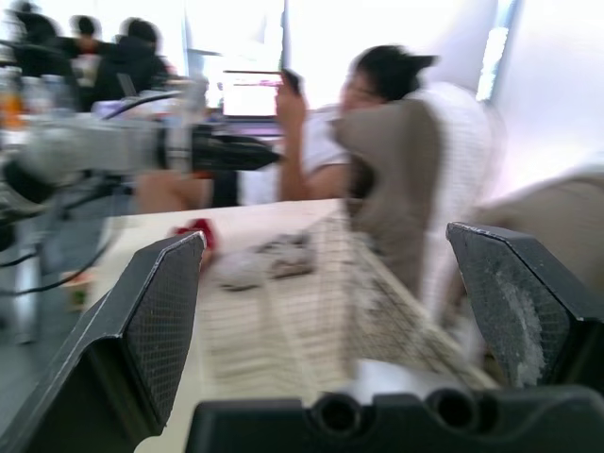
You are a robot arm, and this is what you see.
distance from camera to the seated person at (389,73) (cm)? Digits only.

84.4

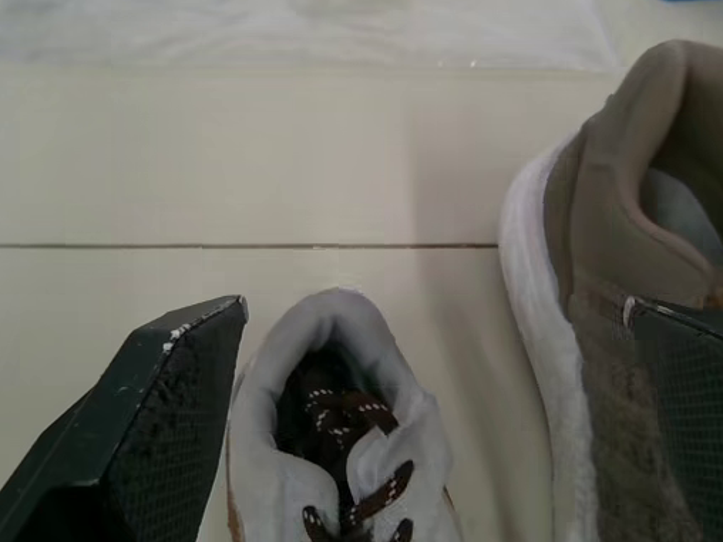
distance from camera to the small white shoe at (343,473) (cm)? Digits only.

14.8

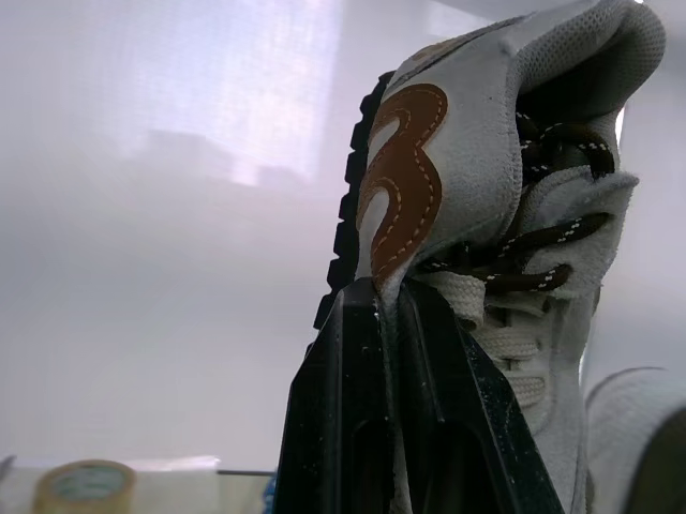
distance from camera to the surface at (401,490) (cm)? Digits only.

7.2

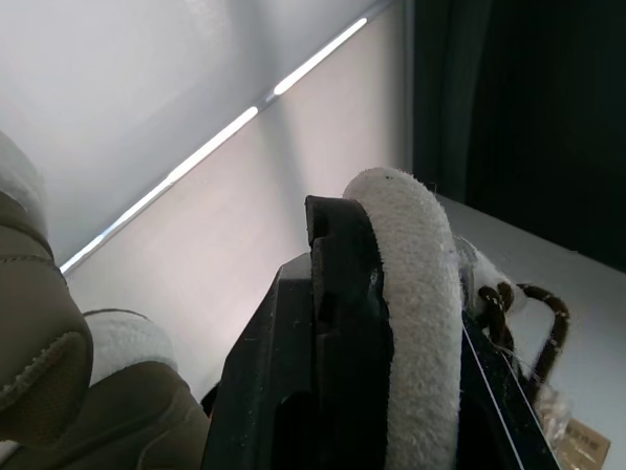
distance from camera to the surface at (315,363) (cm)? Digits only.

6.1

